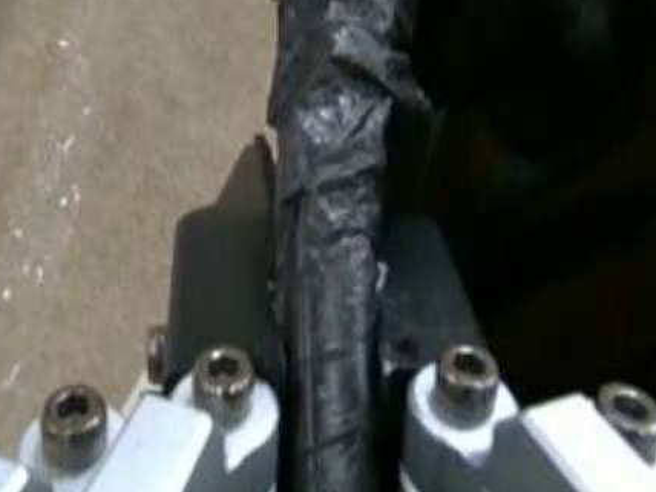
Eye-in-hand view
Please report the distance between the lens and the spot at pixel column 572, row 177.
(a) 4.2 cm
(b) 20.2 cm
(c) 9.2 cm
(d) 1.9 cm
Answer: (b)
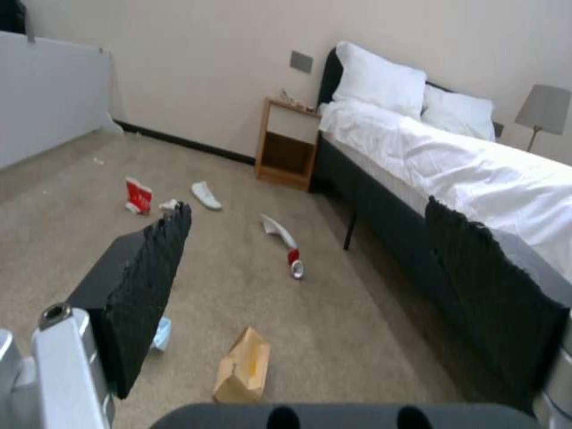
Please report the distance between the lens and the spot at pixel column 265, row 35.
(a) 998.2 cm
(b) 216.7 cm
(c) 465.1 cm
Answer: (b)
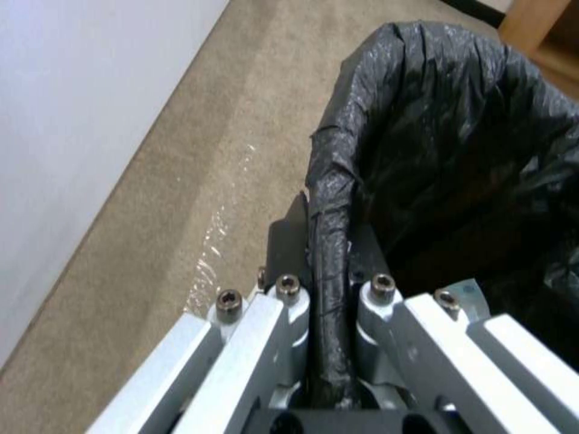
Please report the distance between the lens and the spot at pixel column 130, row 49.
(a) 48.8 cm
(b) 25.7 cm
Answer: (a)
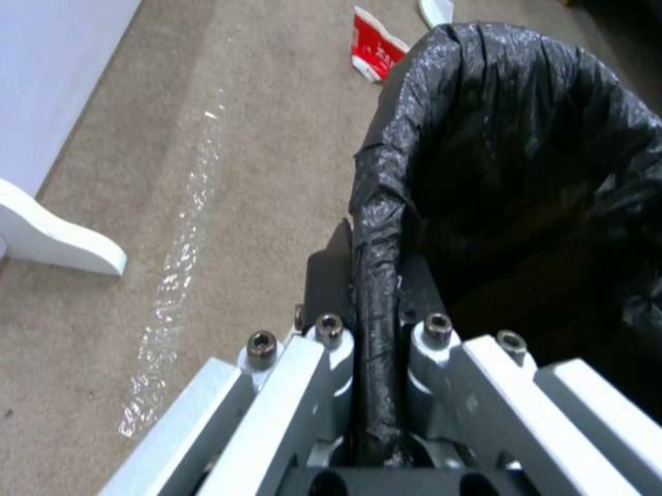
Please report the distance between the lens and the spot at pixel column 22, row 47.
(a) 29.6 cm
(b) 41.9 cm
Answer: (b)
